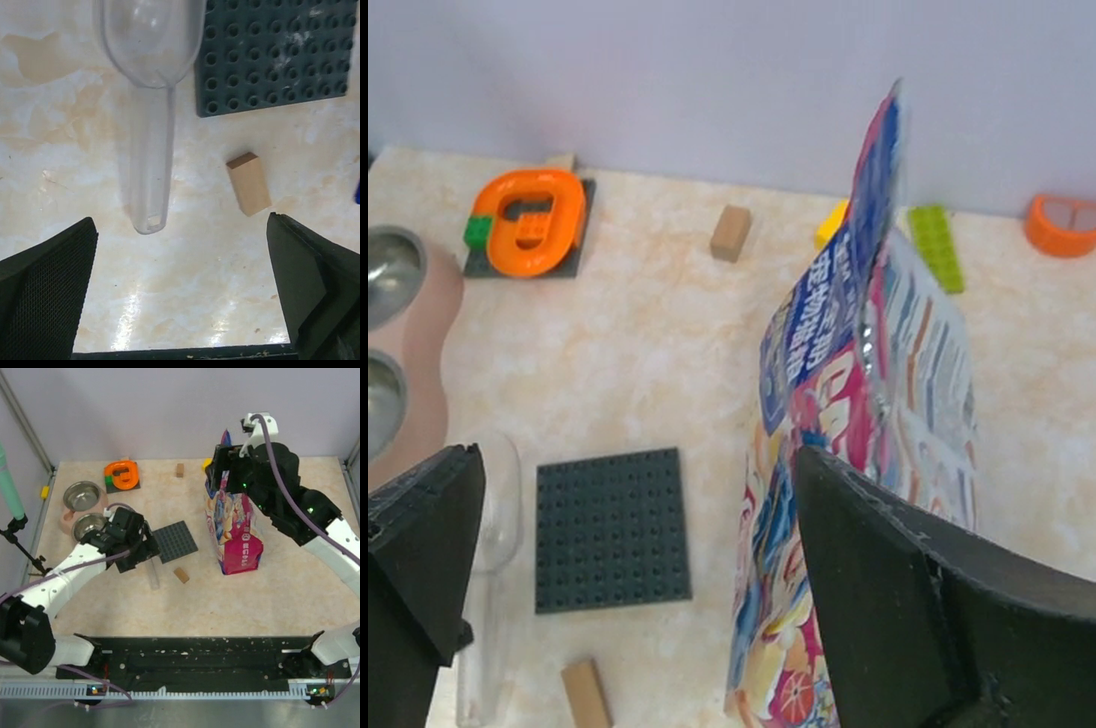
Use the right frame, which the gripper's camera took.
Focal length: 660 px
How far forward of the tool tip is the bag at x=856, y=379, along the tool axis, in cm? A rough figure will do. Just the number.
8
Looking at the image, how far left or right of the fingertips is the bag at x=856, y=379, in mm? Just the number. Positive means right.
86
